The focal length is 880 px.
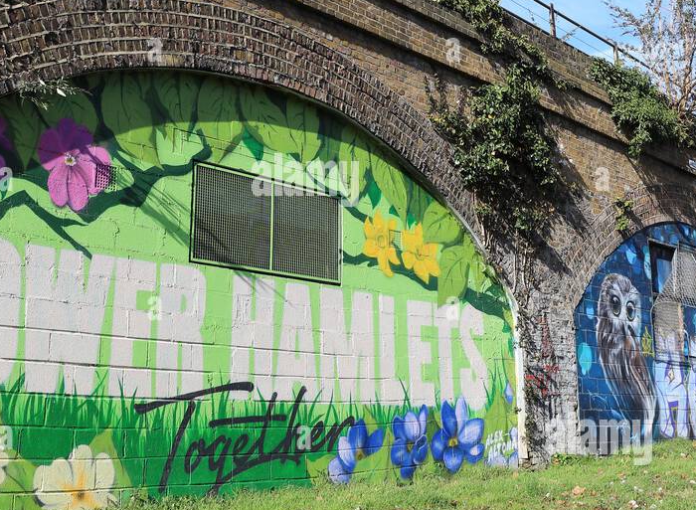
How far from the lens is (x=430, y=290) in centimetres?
1139

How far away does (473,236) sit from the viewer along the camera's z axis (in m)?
12.1

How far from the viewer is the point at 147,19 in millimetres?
8483

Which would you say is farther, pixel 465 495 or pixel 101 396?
pixel 465 495

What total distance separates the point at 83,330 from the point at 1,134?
187 cm

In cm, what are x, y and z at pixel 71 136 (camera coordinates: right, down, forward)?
(-254, -108, 792)

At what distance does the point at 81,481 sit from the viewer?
7.59 meters

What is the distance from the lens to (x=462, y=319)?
38.7 ft

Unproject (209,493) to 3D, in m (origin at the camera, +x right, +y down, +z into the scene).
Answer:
(-1.33, 2.29, 8.48)

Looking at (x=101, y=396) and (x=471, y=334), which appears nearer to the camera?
(x=101, y=396)

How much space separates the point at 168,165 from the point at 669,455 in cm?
932

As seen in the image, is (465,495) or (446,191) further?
(446,191)

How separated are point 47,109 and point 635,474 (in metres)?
8.10

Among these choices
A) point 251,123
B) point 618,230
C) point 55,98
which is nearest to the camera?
point 55,98

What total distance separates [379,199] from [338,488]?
3.52m

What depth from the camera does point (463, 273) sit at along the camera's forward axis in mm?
11933

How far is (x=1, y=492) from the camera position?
7102mm

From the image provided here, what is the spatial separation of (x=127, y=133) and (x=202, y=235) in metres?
1.28

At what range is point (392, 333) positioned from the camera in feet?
35.3

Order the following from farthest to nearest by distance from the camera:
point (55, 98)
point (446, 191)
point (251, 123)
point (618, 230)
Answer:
1. point (618, 230)
2. point (446, 191)
3. point (251, 123)
4. point (55, 98)

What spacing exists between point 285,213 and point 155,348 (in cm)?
227

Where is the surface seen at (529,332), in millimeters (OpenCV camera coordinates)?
(2562, 1093, 12676)

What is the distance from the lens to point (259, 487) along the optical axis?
29.4 feet
